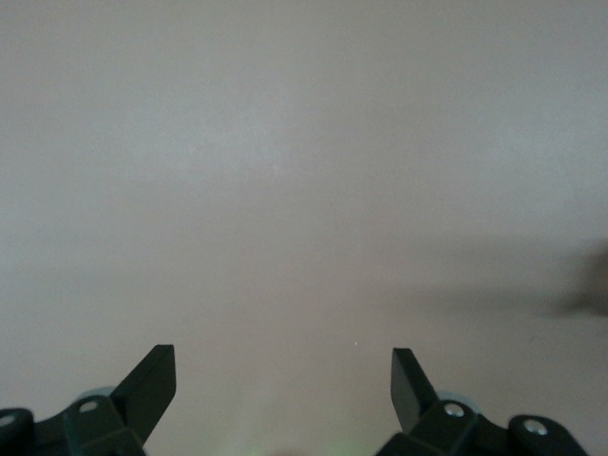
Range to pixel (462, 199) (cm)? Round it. 54
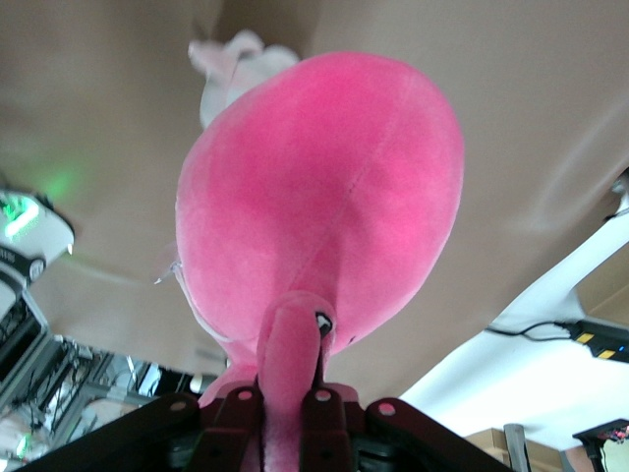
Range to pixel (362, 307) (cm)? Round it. 15
